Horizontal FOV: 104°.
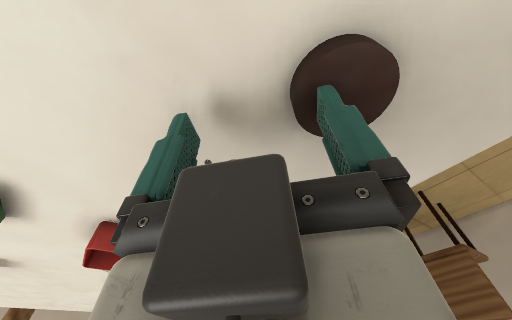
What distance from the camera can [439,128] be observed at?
0.692ft

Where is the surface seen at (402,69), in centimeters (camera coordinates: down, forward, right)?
(-7.4, 16.6, 12.0)

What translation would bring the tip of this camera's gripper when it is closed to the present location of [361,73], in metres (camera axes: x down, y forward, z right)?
(-0.029, -0.008, 0.078)

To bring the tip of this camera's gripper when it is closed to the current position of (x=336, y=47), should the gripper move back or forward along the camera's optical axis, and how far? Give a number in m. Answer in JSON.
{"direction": "back", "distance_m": 0.020}

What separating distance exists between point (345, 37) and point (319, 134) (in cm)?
7.7

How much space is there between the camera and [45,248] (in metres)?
0.394

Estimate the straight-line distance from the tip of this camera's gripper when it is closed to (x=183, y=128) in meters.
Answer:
0.052

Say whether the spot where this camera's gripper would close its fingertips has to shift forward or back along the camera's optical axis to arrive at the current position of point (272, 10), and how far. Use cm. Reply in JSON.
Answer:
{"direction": "back", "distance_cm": 2.0}

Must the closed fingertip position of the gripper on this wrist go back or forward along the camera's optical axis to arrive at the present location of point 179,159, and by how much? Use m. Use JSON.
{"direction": "back", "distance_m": 0.028}

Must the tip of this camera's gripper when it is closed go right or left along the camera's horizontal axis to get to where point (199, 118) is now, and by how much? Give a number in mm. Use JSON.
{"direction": "left", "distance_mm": 52}

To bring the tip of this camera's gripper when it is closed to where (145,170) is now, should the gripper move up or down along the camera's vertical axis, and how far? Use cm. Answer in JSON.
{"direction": "down", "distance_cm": 3.9}

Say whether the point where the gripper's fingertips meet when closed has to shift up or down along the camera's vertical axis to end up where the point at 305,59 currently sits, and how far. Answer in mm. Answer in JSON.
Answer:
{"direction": "up", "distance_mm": 43}

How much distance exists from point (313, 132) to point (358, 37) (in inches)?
3.01

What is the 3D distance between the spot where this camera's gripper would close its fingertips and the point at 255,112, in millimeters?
38

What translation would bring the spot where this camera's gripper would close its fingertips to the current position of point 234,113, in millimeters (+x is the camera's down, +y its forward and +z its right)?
(-10, 36, -18)

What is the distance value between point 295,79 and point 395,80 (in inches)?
2.90

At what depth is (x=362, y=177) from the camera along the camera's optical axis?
7.1cm

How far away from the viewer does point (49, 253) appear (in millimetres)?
412

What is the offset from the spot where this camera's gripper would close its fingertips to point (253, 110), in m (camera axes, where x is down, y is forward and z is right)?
(-0.013, 0.034, 0.000)

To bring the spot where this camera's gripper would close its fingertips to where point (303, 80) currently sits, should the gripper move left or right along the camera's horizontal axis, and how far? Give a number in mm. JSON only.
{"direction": "right", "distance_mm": 37}
